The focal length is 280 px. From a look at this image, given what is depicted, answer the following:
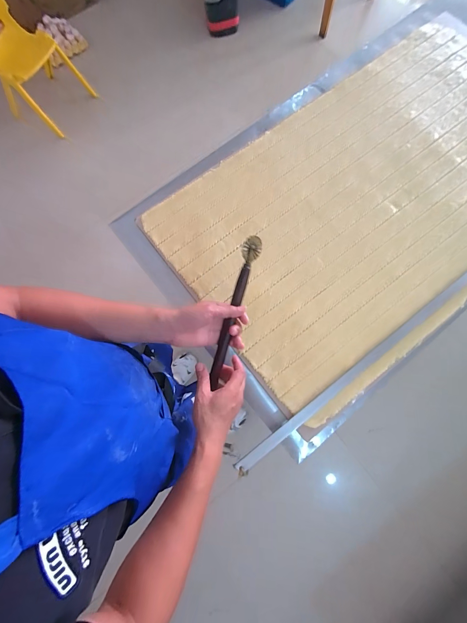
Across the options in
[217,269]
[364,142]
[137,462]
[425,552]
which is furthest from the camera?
[425,552]

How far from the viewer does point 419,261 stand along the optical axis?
0.707 meters

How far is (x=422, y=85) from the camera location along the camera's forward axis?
2.772ft

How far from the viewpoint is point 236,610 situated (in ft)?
4.818

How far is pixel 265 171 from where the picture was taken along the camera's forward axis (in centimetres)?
80.1

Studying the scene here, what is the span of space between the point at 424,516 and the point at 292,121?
1.876 meters

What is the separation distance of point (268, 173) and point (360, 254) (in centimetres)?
33.8

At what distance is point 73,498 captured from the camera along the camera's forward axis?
22.9cm

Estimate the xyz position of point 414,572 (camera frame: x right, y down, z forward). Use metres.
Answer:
(0.831, 1.199, 1.296)

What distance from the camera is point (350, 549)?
4.975 ft

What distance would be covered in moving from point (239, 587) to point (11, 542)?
6.435 feet

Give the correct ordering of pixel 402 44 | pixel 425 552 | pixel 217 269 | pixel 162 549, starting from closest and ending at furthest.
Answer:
pixel 162 549 < pixel 217 269 < pixel 402 44 < pixel 425 552

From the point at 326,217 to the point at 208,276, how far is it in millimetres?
348

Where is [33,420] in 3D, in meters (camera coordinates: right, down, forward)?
(-0.156, 0.085, 0.220)

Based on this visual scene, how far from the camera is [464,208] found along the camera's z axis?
742 mm

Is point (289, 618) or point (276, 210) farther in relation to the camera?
point (289, 618)

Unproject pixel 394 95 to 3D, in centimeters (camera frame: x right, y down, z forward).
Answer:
(47.4, -63.6, 83.3)

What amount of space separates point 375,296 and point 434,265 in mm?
170

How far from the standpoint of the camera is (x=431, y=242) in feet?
2.362

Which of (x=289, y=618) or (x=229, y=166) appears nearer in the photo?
(x=229, y=166)

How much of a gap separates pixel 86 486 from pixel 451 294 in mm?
808

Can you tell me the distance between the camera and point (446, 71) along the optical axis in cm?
84.8

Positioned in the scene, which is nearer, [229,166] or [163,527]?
[163,527]
